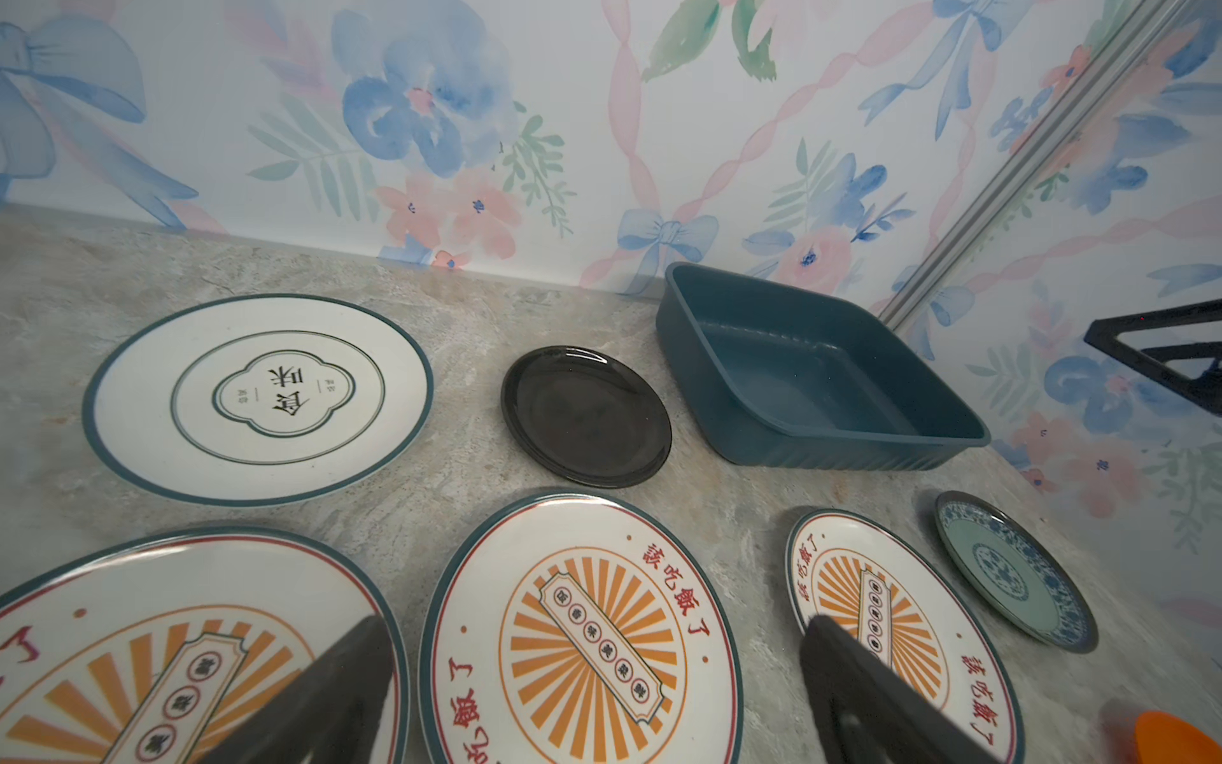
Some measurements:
**Given a maximum jaw aperture of 0.34 m, is the black plate at pixel column 587, row 420 narrow enough to be grasped between the jaws? Answer yes or no.**
Yes.

**Keeping the patterned plate at pixel column 1003, row 561 where it is, which way must the black plate at pixel column 587, row 420 be moved to reach it, right or left?**
right

**Measured against the patterned plate at pixel column 1003, row 561, does the orange sunburst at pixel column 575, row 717 sit left or right in the frame?**
left

**On screen, is the black plate at pixel column 587, row 420 positioned down or up compared with the orange sunburst?**
up

**When the patterned plate at pixel column 1003, row 561 is moved over to the orange sunburst, does it end up farther from the camera or closer to it?**
closer

**On the screen, to get to the patterned plate at pixel column 1003, row 561, which vertical direction does the black plate at pixel column 587, row 420 need to take?**
down

**Thinking about the black plate at pixel column 587, row 420, would the orange sunburst need to go farther away from the camera or closer to the camera to end up in the same spot?**
farther

